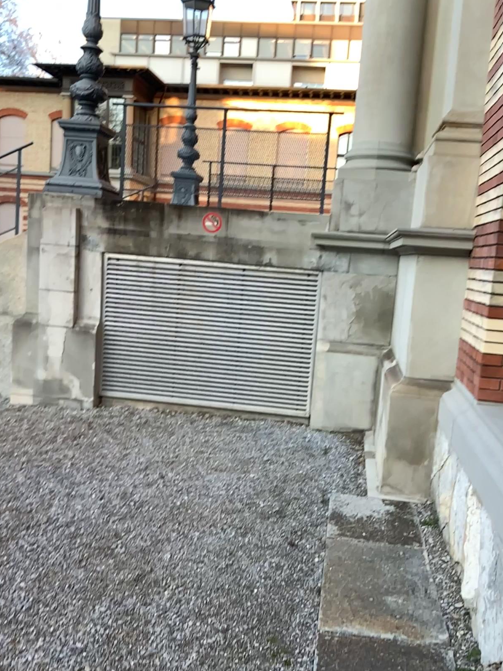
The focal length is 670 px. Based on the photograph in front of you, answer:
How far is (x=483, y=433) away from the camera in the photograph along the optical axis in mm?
3397

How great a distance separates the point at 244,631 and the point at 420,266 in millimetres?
2928

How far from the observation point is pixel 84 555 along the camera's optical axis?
12.0ft

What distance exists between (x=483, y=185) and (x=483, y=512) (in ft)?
6.40

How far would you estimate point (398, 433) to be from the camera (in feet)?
15.8

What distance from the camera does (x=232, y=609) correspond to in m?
3.19

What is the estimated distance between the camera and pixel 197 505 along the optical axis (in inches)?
177

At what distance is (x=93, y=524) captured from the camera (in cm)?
407

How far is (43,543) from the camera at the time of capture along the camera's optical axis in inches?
148

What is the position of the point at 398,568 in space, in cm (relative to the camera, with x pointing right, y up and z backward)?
(81, -128, -365)

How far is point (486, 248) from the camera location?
154 inches

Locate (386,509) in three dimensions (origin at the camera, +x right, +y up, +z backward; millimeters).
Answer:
(917, -1182, -4547)

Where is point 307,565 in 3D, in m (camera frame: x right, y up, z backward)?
(0.31, -1.28, -3.70)

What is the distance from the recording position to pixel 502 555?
2.61 metres

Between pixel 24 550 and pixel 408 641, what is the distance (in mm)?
2077
